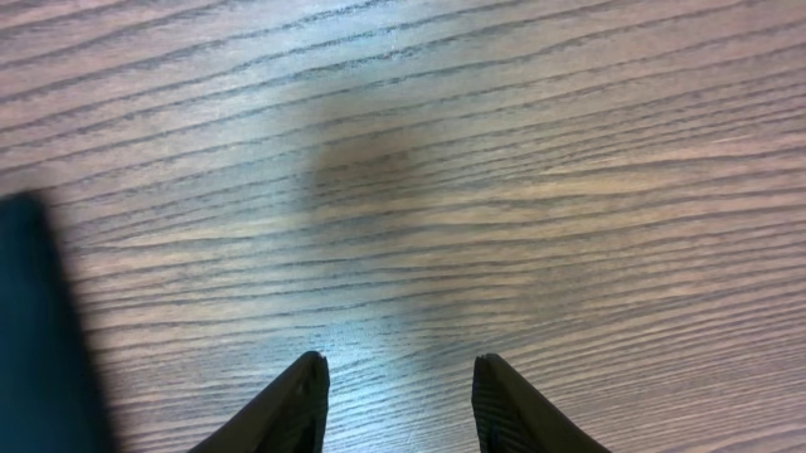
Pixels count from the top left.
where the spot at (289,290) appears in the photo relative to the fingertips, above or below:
above
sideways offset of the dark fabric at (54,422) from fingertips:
6.0 inches to the left
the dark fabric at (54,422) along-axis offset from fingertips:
2.1 inches
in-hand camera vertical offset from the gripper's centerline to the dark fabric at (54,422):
3.3 inches down
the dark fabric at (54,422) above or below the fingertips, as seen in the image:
below
